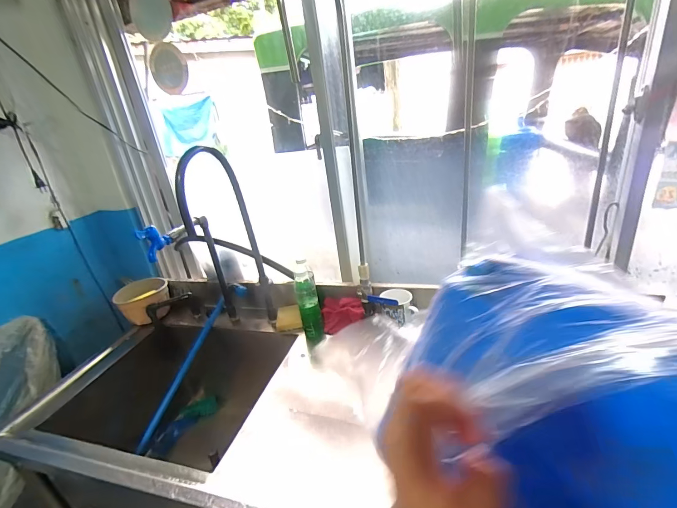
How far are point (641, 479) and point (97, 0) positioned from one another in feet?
5.089

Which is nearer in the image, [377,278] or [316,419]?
[316,419]

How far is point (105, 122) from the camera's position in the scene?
1.104 metres

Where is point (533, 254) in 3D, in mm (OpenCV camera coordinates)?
(225, 1, 398)

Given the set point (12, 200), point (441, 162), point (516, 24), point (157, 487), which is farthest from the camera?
point (516, 24)

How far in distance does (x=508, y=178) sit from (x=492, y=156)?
0.197m

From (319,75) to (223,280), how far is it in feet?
2.121

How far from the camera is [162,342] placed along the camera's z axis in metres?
1.141

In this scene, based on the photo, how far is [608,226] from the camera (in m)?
0.828

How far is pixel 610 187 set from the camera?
0.802 meters

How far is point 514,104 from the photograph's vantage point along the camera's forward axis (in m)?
2.241

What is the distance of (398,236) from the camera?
1032mm

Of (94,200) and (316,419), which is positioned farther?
(94,200)

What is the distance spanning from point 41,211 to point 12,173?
138 millimetres

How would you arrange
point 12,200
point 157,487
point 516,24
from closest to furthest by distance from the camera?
point 157,487 < point 12,200 < point 516,24

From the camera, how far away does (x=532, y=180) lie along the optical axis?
2.344m

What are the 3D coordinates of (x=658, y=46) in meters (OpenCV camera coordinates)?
(0.599, -0.388, 0.649)

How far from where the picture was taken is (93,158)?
3.672 ft

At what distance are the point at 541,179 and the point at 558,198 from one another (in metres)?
0.166

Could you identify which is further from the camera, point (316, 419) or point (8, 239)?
point (8, 239)

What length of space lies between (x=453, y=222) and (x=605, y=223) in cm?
34.5

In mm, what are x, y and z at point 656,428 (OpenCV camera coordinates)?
(241, 133, 263)

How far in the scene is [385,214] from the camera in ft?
3.339
